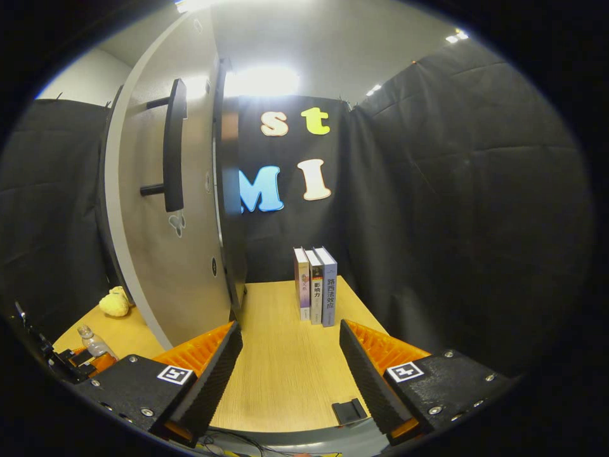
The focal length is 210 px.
1. From where this photo was taken, how far away is point (434,332)?
[1] 5.4 inches [2] 22.9 inches [3] 11.1 inches [4] 2.6 inches
2
2. Tell me the distance from the camera to point (207,347).
[1] 1.9 inches [2] 3.8 inches [3] 0.9 inches
2
3. Point (145,207) vs point (398,117): is the first one nearer the camera?
[1] Yes [2] No
1
4. Hey, which is nearer the camera, point (217,170) or point (153,188)?
[1] point (217,170) [2] point (153,188)
2
5. Can you tell how far point (254,218) is from the camera?
[1] 19.5 inches [2] 89.1 inches [3] 41.7 inches [4] 190.5 inches
3
